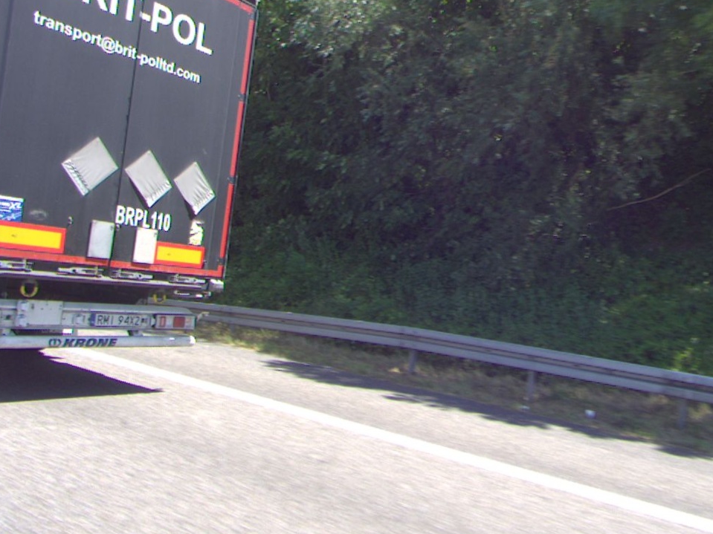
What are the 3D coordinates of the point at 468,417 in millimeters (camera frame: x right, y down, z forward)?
(1289, 1657, 8236)

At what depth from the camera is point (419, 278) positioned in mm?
14897

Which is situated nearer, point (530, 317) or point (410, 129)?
point (530, 317)

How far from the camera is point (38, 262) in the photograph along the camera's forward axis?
511cm

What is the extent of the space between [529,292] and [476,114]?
339 centimetres

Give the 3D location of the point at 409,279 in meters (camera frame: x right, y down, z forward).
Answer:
(1.14, 0.26, 15.38)

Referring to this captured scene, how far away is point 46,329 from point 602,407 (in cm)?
708

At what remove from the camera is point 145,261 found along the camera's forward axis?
5705mm

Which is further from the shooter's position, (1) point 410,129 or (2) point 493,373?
(1) point 410,129

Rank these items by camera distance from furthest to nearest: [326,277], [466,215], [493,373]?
[466,215] > [326,277] > [493,373]

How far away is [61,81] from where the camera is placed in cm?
510

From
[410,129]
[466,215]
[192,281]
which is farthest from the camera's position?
[466,215]

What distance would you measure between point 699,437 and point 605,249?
22.5ft

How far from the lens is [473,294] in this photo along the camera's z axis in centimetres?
1407

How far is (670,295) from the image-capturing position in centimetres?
1243

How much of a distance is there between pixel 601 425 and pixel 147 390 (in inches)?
206

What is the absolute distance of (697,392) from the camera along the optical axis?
27.2 ft

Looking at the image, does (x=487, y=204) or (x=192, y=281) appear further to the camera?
(x=487, y=204)

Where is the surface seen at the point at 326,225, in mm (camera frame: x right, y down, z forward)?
(-666, -961, 18067)

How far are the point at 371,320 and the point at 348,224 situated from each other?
3066 millimetres

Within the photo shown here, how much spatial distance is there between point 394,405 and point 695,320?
19.3ft

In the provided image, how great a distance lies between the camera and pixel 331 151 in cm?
1803

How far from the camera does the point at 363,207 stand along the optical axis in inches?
656
